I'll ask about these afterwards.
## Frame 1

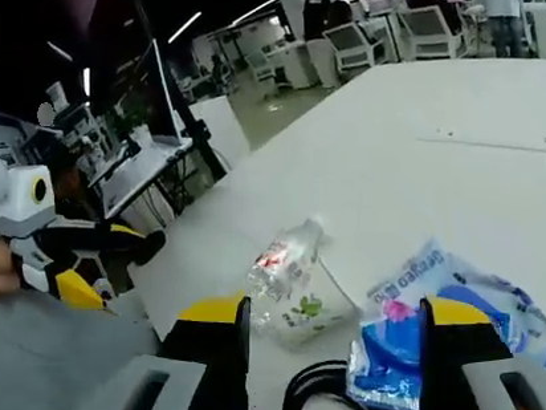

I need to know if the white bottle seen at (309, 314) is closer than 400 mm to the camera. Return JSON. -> {"answer": true}
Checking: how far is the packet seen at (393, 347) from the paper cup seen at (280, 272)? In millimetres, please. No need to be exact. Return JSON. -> {"answer_mm": 163}
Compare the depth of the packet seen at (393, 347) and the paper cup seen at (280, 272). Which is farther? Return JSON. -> {"answer": "paper cup"}
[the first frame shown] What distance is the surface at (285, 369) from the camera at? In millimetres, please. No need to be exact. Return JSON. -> {"answer_mm": 271}
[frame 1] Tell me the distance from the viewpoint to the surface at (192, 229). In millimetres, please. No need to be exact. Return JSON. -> {"answer_mm": 608}
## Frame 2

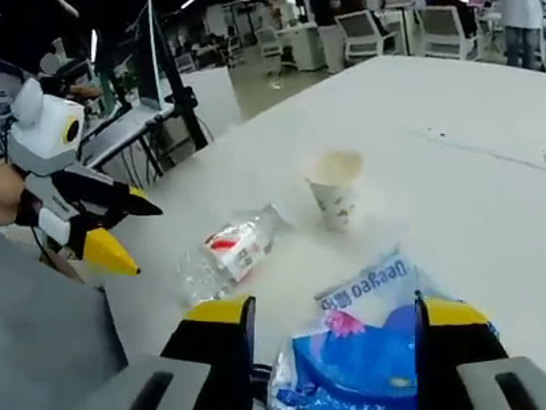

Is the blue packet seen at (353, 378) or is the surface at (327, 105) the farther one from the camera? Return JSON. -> {"answer": "surface at (327, 105)"}
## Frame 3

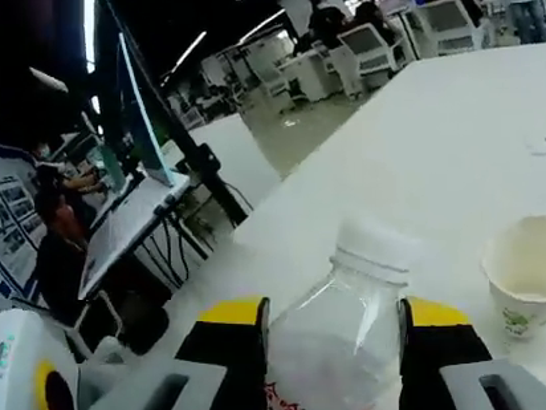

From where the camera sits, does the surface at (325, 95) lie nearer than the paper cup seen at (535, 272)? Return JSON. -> {"answer": false}
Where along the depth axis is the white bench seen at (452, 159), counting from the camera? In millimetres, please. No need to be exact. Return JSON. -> {"answer_mm": 339}
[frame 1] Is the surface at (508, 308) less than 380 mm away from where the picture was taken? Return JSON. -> {"answer": true}
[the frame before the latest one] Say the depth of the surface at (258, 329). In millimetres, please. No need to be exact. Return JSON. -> {"answer_mm": 274}
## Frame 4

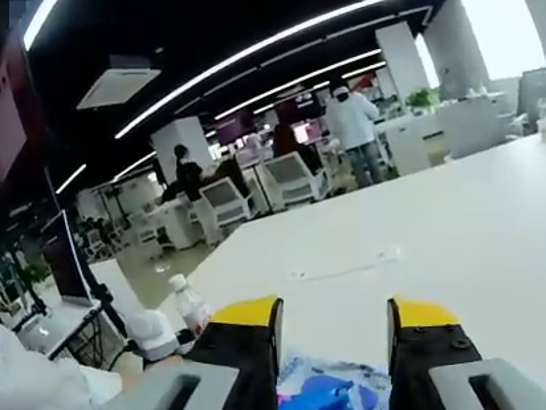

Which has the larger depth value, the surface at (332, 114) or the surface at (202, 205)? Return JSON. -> {"answer": "surface at (202, 205)"}
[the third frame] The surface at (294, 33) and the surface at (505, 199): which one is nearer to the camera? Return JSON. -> {"answer": "surface at (505, 199)"}
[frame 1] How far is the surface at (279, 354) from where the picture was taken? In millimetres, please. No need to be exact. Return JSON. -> {"answer_mm": 289}
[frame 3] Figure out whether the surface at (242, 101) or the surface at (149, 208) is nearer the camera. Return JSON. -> {"answer": "surface at (149, 208)"}
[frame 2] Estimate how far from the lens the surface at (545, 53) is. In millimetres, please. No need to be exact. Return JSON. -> {"answer_mm": 1404}
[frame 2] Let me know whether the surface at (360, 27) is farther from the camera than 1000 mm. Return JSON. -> {"answer": true}
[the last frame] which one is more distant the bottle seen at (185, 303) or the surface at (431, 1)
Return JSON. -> {"answer": "surface at (431, 1)"}
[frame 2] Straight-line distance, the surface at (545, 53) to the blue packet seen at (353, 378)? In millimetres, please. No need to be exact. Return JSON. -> {"answer_mm": 3215}
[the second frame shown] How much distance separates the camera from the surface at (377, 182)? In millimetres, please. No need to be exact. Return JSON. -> {"answer_mm": 387}
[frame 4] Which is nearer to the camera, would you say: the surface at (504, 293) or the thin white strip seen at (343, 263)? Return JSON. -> {"answer": "surface at (504, 293)"}
